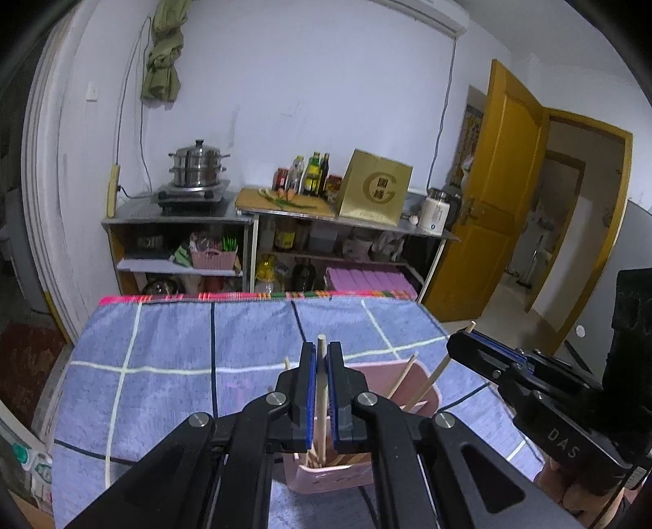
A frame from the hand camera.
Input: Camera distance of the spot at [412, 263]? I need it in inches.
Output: 64.2 in.
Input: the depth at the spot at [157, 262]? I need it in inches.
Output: 40.9 in or so.
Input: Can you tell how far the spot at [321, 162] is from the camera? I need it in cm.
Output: About 131.5 cm from the camera.
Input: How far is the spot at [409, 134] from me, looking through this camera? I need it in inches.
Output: Close to 52.4 in.
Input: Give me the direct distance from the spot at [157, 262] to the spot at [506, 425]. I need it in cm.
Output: My estimate is 141.2 cm.
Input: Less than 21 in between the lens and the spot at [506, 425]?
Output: Yes.
